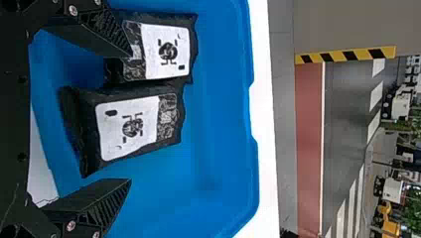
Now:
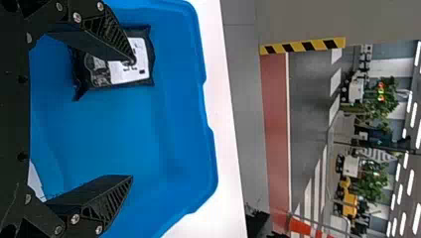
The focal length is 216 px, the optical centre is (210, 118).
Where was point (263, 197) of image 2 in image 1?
[291, 217]
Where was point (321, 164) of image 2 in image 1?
[357, 184]
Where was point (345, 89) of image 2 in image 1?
[387, 104]
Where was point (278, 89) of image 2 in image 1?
[313, 101]
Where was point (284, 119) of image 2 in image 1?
[318, 133]
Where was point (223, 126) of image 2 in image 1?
[266, 138]
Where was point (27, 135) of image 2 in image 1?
on the gripper
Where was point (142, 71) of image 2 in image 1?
[181, 67]
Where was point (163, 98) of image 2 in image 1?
[201, 100]
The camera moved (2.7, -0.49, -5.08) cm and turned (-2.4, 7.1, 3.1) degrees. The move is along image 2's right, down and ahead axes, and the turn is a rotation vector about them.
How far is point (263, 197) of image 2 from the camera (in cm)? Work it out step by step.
Match in image 1: (291, 217)
Lens distortion: small
With the camera's turn undone = (291, 217) rotated by (2.4, -7.1, -3.1) degrees = (265, 199)
Parallax in x = 265 - 263 = 2 px, too small to triangulate
Depth by eye: about 276.1 cm
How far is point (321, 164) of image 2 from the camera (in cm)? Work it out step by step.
Match in image 1: (357, 184)
Lens distortion: small
With the camera's turn undone = (357, 184) rotated by (2.4, -7.1, -3.1) degrees = (322, 163)
Parallax in x = 322 - 321 = 1 px, too small to triangulate
Depth by eye: about 584.0 cm
